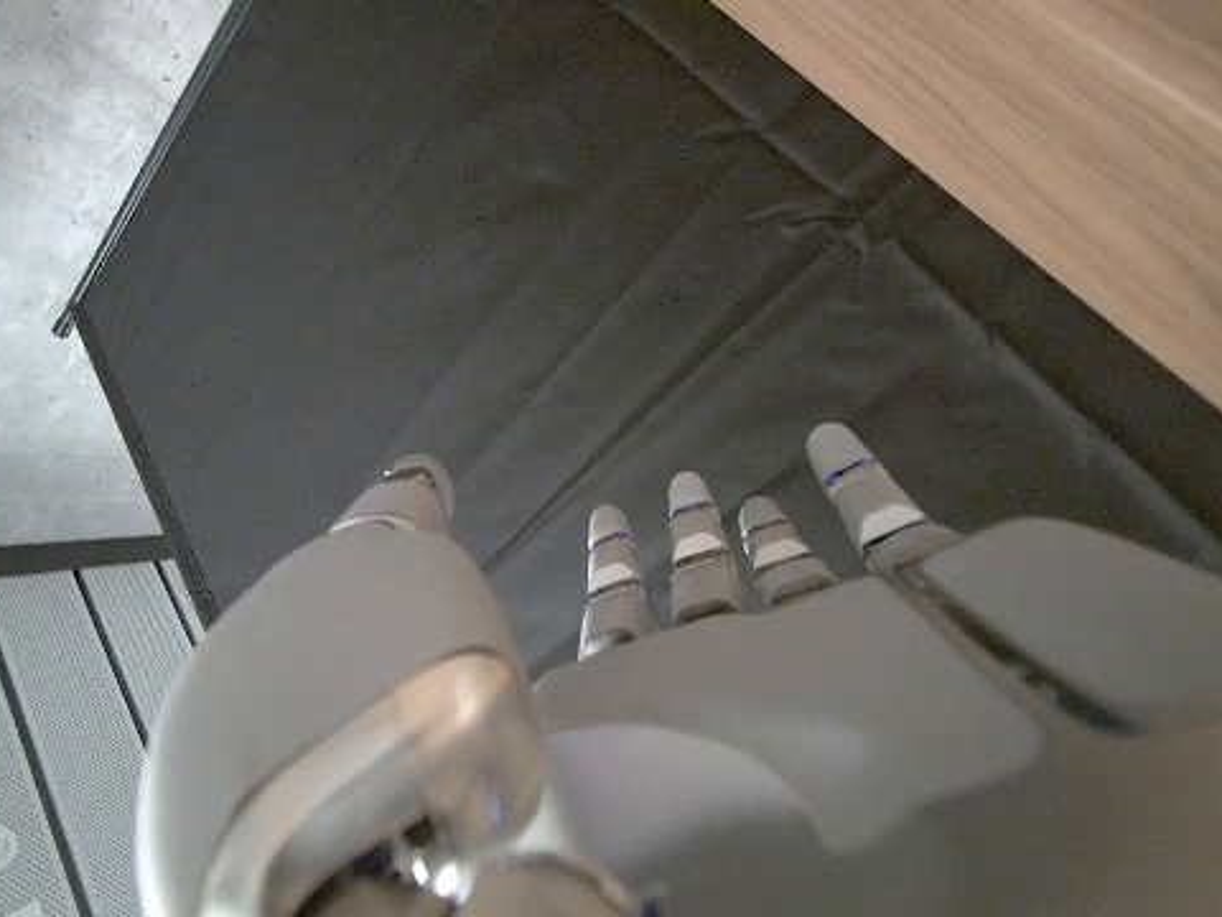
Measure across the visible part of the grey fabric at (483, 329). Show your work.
True size ≈ 118.1 cm
Edge pixels: (85, 329), (1111, 329)
Apparent size = 1111 − 85 = 1026 px
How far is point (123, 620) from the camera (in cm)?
123.8
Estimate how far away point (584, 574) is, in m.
0.51
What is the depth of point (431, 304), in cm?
59.2
